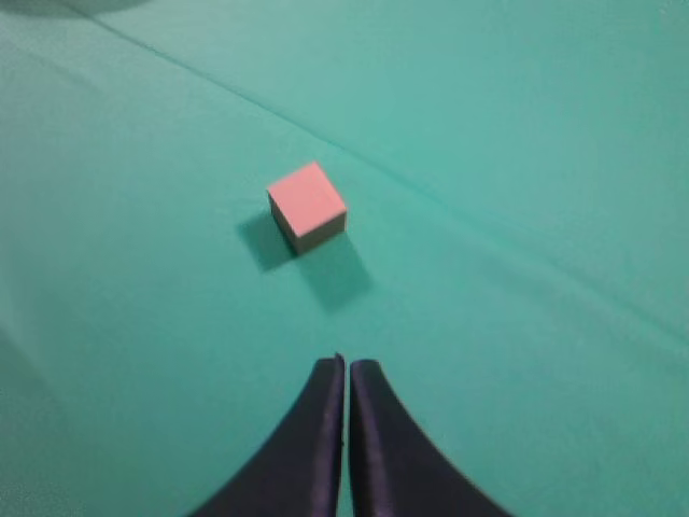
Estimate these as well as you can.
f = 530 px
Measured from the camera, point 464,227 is 308 mm away.
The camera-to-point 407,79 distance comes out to 343 mm.
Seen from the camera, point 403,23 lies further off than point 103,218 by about 58 mm.
